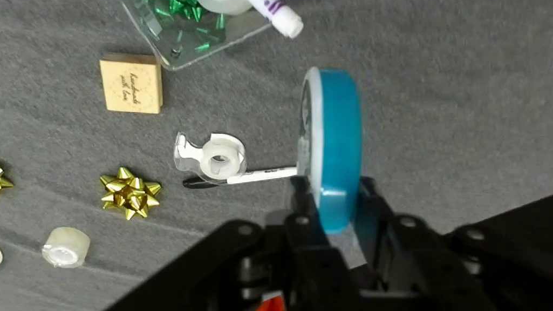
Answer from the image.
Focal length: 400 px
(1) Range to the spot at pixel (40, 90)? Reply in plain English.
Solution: Looking through the camera, the spot at pixel (40, 90) is about 0.390 m away.
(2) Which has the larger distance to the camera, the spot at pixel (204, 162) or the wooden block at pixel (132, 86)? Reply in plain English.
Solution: Between the spot at pixel (204, 162) and the wooden block at pixel (132, 86), the more distant from the lens is the spot at pixel (204, 162).
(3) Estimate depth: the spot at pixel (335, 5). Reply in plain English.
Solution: The range from the camera to the spot at pixel (335, 5) is 0.354 m.
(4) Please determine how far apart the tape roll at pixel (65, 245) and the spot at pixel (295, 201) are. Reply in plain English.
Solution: The distance separating the tape roll at pixel (65, 245) and the spot at pixel (295, 201) is roughly 0.462 m.
